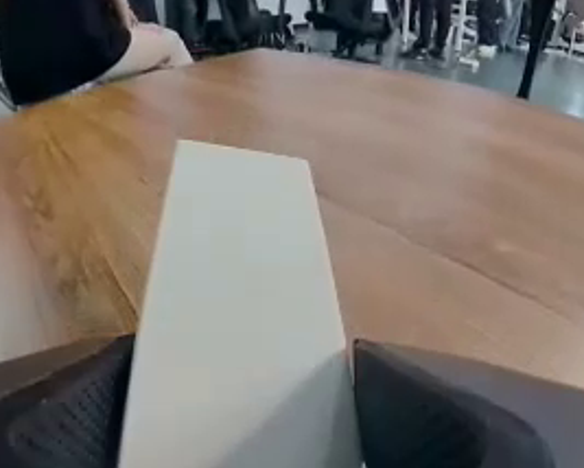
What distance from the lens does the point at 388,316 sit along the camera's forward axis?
174 millimetres

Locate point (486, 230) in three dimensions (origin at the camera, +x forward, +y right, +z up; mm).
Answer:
(227, 141, -1)

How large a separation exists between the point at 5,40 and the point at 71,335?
99.3 centimetres

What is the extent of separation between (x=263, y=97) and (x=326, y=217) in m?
0.287

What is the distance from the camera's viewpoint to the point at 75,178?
26.7cm

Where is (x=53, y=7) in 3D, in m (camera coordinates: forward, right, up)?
(0.596, -0.615, 0.581)

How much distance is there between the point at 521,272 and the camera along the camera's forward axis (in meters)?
0.197

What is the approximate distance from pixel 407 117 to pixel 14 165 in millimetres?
476

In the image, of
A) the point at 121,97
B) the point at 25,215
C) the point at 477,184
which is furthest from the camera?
the point at 121,97

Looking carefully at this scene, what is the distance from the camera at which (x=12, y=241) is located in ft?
0.646

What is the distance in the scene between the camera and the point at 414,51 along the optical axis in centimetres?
286.9

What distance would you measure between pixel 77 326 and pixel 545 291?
0.273 meters

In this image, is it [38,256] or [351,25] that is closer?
[38,256]

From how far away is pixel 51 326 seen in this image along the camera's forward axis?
152 mm

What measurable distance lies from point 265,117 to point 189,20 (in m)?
3.143

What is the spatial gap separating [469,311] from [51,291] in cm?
24.2

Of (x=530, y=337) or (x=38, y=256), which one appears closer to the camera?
(x=530, y=337)

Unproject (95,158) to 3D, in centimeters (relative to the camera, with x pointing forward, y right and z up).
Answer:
(29.7, -20.4, 7.5)

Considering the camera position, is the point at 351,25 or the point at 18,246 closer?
the point at 18,246

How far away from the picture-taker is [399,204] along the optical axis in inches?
9.83

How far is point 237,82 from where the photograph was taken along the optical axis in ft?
1.675

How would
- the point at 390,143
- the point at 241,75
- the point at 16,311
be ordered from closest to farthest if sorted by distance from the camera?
the point at 16,311 → the point at 390,143 → the point at 241,75

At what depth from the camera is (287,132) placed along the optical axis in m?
0.348
